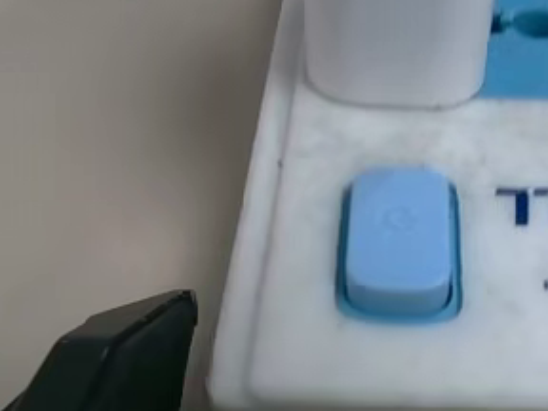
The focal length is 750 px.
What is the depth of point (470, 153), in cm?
9.0
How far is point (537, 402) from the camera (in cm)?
7.1
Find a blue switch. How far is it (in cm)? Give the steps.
Pixel: (400, 246)
Edges: (339, 245), (457, 245)
Size in pixels = 457 - 339 = 118 px
Real size: about 1.3 cm
Distance from the camera = focal length * real size / size in pixels = 750 * 1.3 / 118 = 8.3 cm
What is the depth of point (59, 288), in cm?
12.0
